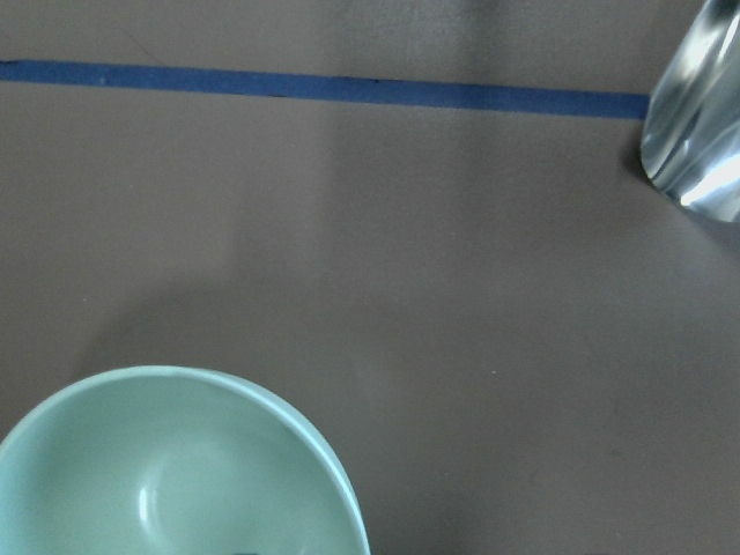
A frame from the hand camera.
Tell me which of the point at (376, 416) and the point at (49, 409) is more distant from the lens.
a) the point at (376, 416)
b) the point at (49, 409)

a) the point at (376, 416)

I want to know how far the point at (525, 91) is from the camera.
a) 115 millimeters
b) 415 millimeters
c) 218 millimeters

c) 218 millimeters

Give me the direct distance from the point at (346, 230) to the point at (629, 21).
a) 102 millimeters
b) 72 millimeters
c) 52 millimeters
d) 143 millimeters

d) 143 millimeters

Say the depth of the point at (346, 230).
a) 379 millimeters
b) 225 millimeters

b) 225 millimeters

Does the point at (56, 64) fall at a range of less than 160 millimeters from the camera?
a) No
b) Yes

a) No

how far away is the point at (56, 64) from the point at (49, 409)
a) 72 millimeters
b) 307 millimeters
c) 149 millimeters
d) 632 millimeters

c) 149 millimeters

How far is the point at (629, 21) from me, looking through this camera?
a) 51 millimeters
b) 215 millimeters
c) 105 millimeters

b) 215 millimeters

